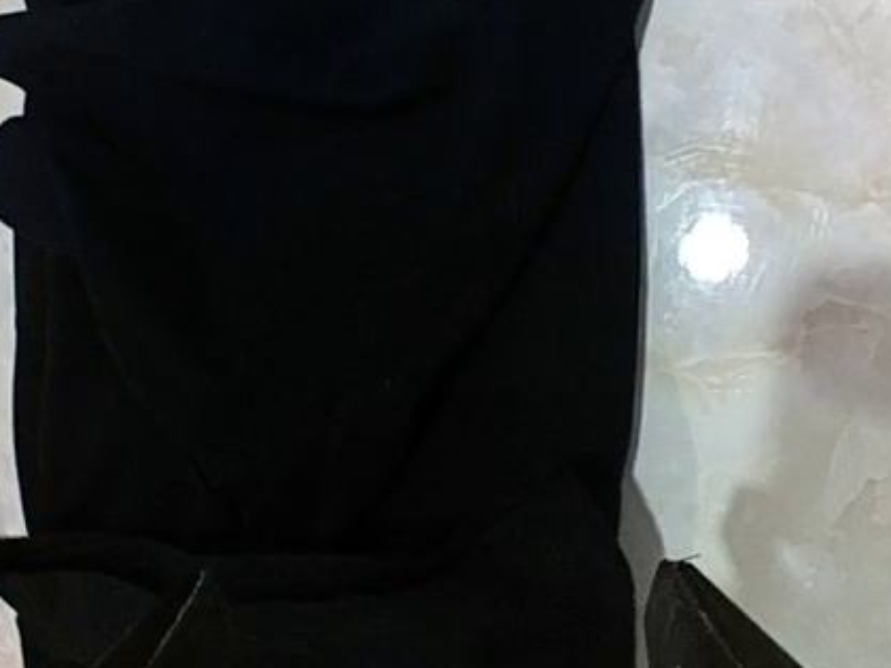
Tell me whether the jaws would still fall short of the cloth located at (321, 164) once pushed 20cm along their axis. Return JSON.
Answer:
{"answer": false}
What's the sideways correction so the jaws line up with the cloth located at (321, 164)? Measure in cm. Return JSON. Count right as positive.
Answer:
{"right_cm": -2.9}
